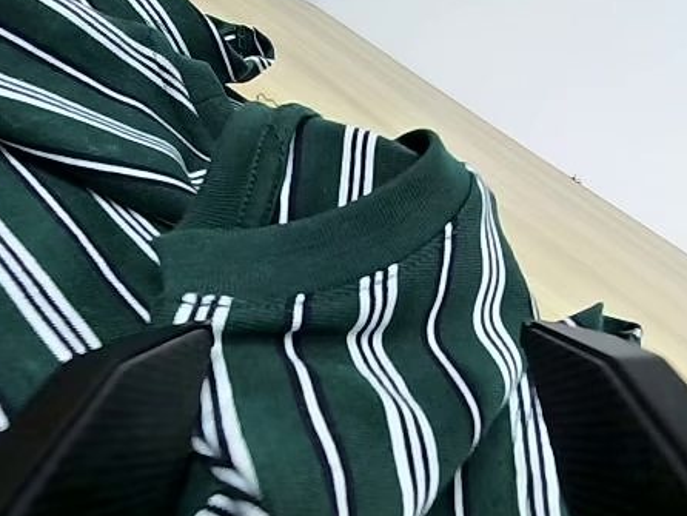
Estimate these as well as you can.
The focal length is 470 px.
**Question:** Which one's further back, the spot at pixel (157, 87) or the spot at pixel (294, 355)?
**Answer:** Measured from the camera, the farther of the spot at pixel (157, 87) and the spot at pixel (294, 355) is the spot at pixel (157, 87).

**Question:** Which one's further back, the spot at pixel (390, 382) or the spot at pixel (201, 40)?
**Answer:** Measured from the camera, the farther of the spot at pixel (390, 382) and the spot at pixel (201, 40) is the spot at pixel (201, 40).

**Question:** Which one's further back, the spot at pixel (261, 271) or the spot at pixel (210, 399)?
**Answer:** Measured from the camera, the farther of the spot at pixel (261, 271) and the spot at pixel (210, 399) is the spot at pixel (261, 271).

